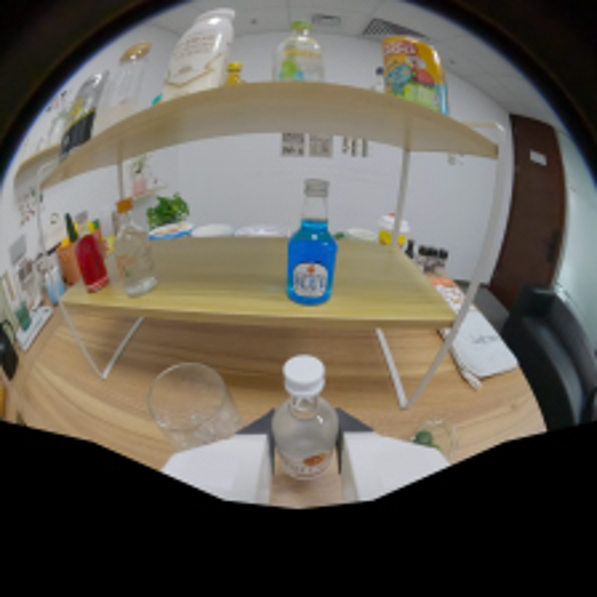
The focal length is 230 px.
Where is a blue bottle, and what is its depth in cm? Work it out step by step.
Location: (313, 249)
Edge pixels: (289, 242), (334, 242)
Apparent size = 334 − 289 = 45 px
Physical size ≈ 3.4 cm
Distance from the camera = focal length × physical size / apparent size = 230 × 3.4 / 45 = 17.4 cm
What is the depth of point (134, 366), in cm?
30.3
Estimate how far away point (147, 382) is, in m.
0.284
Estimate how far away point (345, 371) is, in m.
0.334
